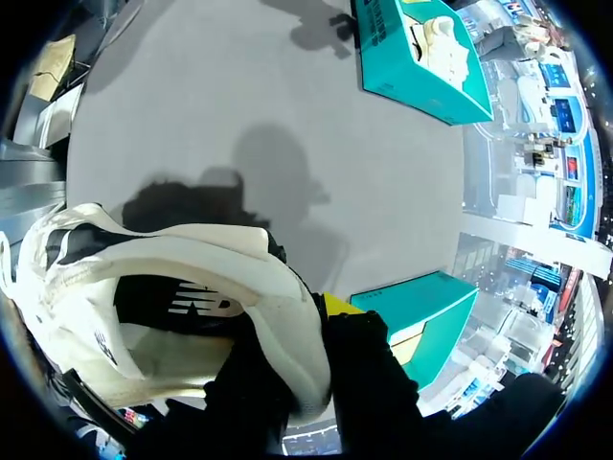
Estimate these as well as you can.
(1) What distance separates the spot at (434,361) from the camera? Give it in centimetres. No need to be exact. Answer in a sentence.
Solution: In this image, the depth of the spot at (434,361) is roughly 43cm.
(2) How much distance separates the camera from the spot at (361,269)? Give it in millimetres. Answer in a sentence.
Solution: From where the picture was taken, the spot at (361,269) is about 386mm away.
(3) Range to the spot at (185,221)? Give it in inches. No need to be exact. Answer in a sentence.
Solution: From the lens, the spot at (185,221) is about 11in away.
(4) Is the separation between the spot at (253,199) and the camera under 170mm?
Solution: No.
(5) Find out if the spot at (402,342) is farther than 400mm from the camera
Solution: Yes.
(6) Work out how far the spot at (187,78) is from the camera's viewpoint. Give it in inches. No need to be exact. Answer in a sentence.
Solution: Measured from the camera, the spot at (187,78) is 9in away.
